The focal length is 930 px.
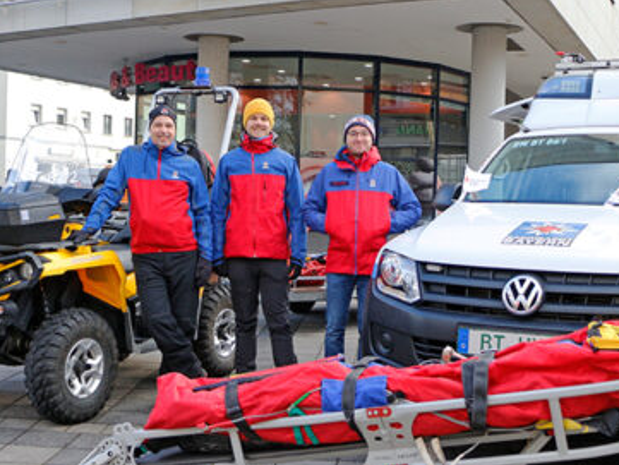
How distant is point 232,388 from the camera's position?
127 inches

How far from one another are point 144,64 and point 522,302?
661 inches

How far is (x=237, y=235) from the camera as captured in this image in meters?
5.67

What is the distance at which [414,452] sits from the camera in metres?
3.03

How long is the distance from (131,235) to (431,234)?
7.08 ft

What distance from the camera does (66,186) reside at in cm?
657

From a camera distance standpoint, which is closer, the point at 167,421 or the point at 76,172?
the point at 167,421

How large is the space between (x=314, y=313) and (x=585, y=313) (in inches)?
267

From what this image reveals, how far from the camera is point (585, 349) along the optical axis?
292 cm

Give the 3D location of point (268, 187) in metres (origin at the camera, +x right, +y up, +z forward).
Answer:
(-0.25, 0.27, 5.66)

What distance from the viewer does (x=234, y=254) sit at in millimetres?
5705

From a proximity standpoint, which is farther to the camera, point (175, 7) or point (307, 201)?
point (175, 7)

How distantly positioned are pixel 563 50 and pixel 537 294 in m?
13.8

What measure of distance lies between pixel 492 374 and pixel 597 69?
4722mm

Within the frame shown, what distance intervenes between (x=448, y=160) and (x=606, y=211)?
14432 millimetres

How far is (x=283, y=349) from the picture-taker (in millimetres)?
5803

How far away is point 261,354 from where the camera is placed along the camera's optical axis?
7763 mm

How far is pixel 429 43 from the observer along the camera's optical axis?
16.6 meters

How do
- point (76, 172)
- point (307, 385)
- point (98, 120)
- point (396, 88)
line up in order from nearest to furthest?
point (307, 385) → point (76, 172) → point (396, 88) → point (98, 120)

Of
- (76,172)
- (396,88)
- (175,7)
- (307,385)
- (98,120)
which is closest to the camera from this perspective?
(307,385)

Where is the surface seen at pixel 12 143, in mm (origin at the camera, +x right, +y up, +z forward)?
(-14503, 4354, 46101)

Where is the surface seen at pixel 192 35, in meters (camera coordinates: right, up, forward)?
(-2.03, 3.43, 16.35)

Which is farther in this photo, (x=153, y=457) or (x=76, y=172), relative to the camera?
(x=76, y=172)
